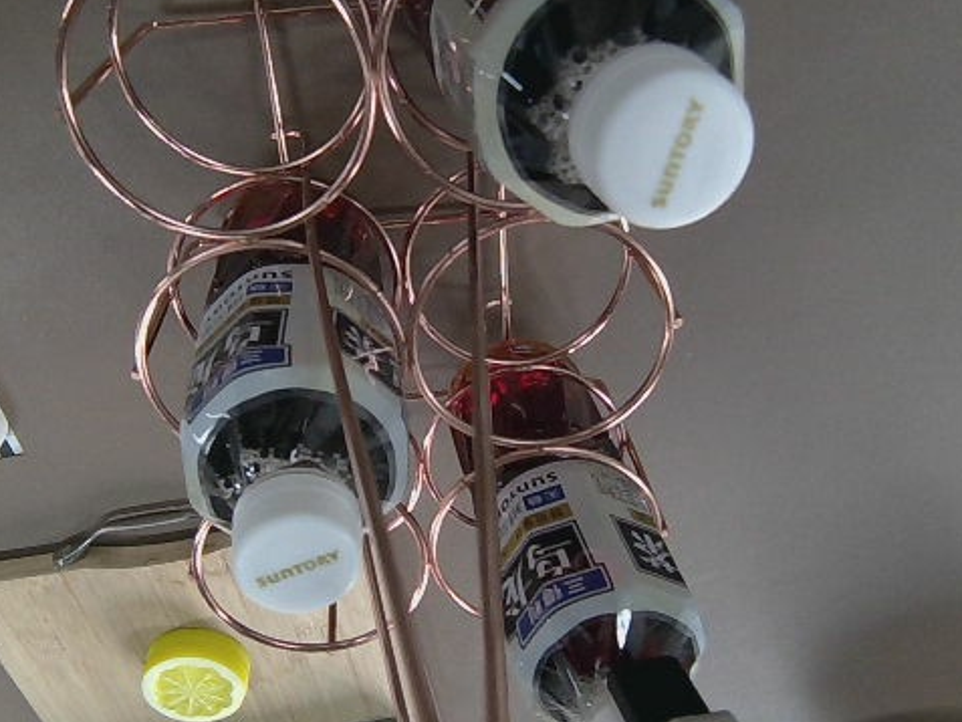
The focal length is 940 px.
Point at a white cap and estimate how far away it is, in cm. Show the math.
Position in the image: (662, 126)
Edges: (593, 75), (727, 196)
Span in the image = sqrt((727 - 593)^2 + (196 - 75)^2) = 181 px
Physical span ≈ 3.5 cm
Distance from the camera = focal length * physical span / span in the image = 940 * 3.5 / 181 = 18.2 cm
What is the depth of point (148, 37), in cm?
36.2
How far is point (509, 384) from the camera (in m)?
0.41
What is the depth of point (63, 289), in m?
0.42
